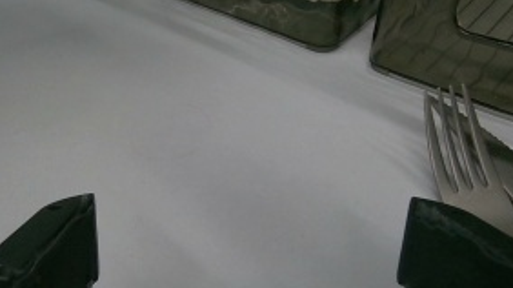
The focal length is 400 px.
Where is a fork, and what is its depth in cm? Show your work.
Position in the image: (468, 179)
Opposite edges: (437, 184), (491, 161)
Size in the image = √((491 − 437)² + (184 − 161)²) = 59 px
True size ≈ 2.4 cm
Depth = focal length × true size / size in the image = 400 × 2.4 / 59 = 16.3 cm
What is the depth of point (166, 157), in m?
0.181
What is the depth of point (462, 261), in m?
0.071
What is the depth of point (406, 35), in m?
0.178
